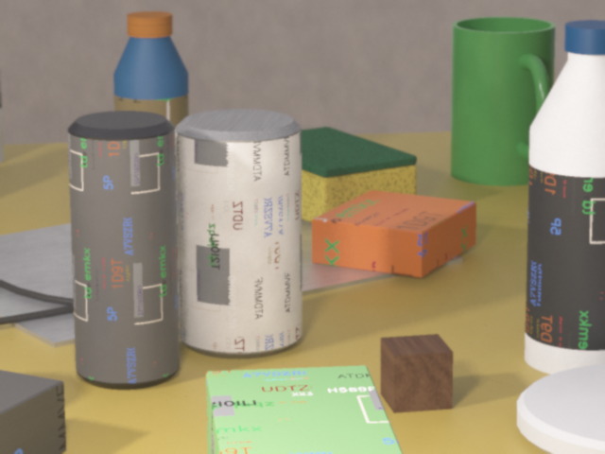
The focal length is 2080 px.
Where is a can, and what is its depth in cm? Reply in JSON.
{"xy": [239, 233], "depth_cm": 107.1}
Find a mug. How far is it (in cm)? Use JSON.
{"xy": [497, 96], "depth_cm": 144.8}
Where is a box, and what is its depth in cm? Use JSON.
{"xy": [394, 233], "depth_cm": 123.0}
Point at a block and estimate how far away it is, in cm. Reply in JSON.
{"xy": [416, 373], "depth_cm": 100.7}
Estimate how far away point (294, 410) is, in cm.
78.9
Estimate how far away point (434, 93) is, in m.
4.264
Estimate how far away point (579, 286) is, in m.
1.047
